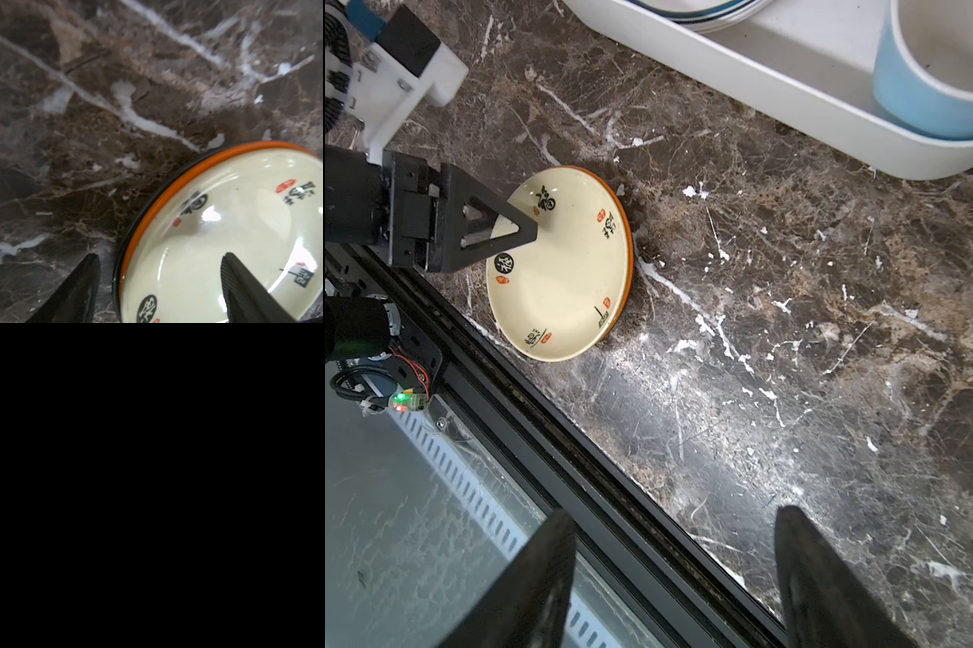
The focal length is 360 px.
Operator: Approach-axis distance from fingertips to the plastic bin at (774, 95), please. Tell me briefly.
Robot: Looks like 18.2 cm.
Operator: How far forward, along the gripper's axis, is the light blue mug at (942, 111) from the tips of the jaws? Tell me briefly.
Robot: About 10.8 cm, forward only.
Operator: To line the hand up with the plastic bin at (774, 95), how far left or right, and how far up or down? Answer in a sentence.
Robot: It needs 6.1 cm right and 10.2 cm up.
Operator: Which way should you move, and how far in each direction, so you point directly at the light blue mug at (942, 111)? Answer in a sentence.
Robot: Jog 11.3 cm right and 9.2 cm up.
